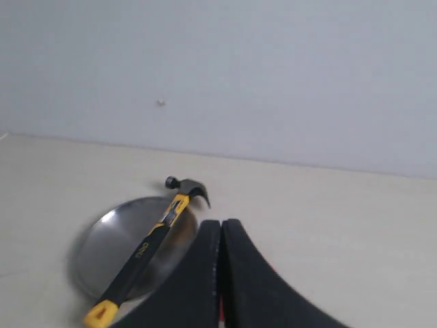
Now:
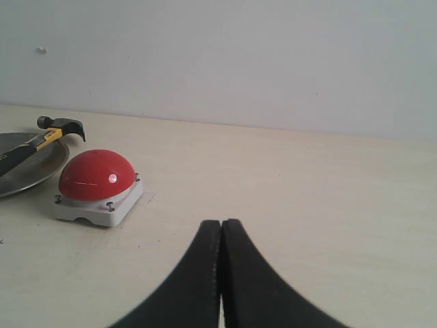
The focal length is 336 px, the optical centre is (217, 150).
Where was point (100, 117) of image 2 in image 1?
[217, 162]
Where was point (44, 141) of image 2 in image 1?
[175, 216]
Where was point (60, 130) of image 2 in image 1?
[187, 197]
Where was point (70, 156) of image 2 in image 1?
[198, 225]
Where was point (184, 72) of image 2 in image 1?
[305, 123]
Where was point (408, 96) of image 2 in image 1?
out of view
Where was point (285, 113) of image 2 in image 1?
[429, 164]
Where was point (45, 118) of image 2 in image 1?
[172, 180]
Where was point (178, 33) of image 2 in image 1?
[300, 87]
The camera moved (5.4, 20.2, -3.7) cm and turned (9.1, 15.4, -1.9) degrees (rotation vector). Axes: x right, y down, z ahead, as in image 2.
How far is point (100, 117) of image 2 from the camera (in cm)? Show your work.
Match in image 1: (217, 162)
Lens distortion: small
Without the rotation = (217, 162) rotated by (-9.1, -15.4, 1.9) degrees = (122, 216)
Parallax in y = 216 - 117 = 99 px
Pixels from centre = 216 - 150 = 66 px
Depth = (focal length * move down - pixels from centre * move ahead) / parallax = (336 * 20.2 - 66 * (-3.7)) / 99 = (6787.2 - (-244.2)) / 99 = 7031.4 / 99 = 71.0 cm
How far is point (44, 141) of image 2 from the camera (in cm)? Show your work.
Match in image 1: (175, 216)
Lens distortion: small
Without the rotation = (175, 216) rotated by (-9.1, -15.4, 1.9) degrees = (69, 278)
Parallax in y = 278 - 141 = 137 px
Pixels from centre = 278 - 150 = 128 px
Depth = (focal length * move down - pixels from centre * move ahead) / parallax = (336 * 20.2 - 128 * (-3.7)) / 137 = (6787.2 - (-473.6)) / 137 = 7260.8 / 137 = 53.0 cm
